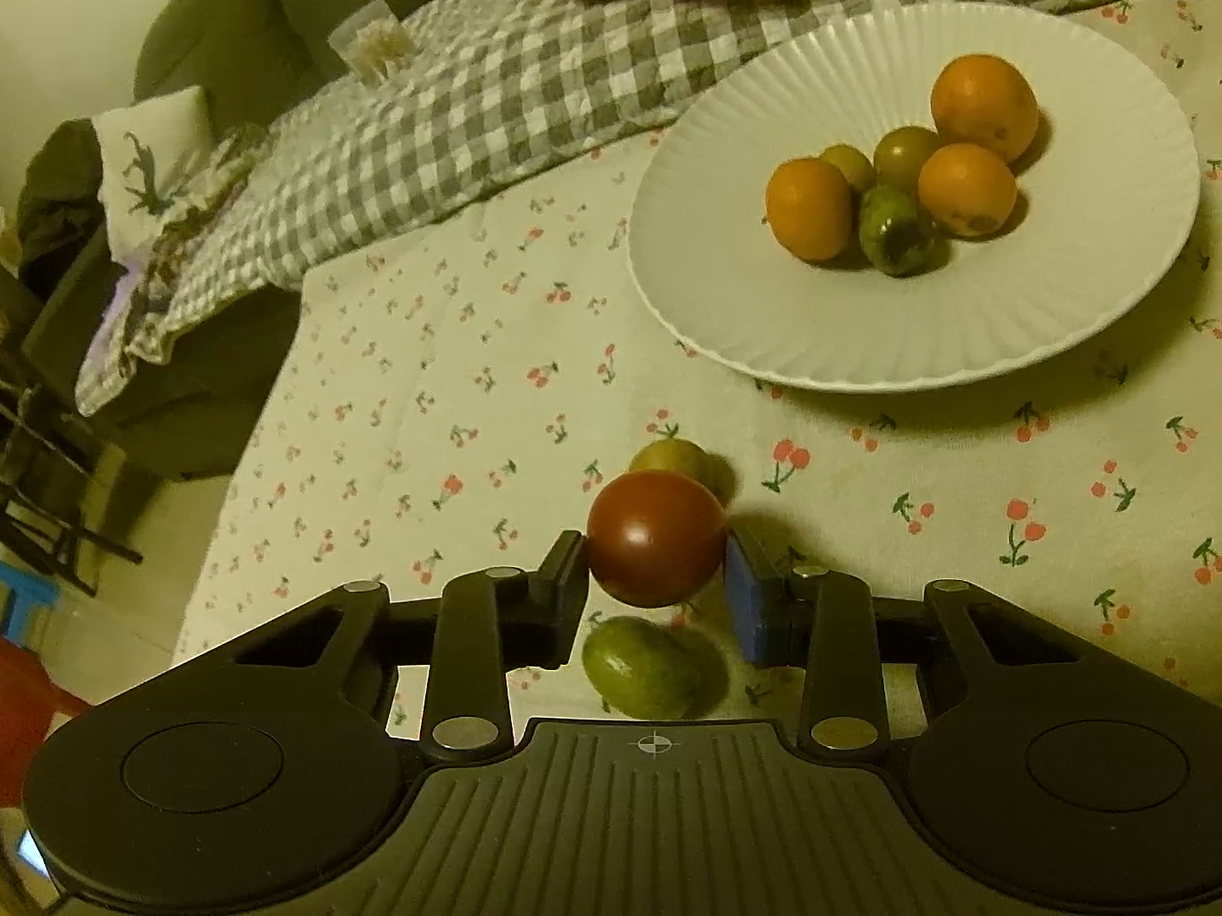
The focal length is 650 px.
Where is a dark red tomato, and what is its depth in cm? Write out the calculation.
Position in the image: (653, 523)
Edges: (656, 471), (656, 607)
Size in pixels = 607 − 471 = 136 px
Physical size ≈ 3.0 cm
Distance = focal length × physical size ÷ size in pixels = 650 × 3.0 ÷ 136 = 14.3 cm
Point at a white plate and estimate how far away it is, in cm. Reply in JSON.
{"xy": [1110, 190], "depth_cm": 16.9}
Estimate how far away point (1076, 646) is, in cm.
6.6
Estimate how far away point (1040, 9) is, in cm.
24.2
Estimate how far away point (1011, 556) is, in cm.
15.1
